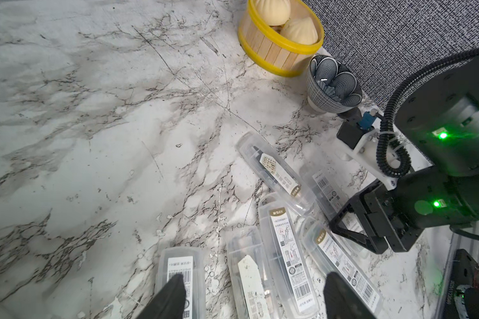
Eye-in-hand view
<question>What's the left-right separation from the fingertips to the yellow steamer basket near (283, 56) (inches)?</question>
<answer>Right 2.4 inches</answer>
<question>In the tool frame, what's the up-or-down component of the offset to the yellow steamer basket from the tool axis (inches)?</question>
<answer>Up 2.9 inches</answer>
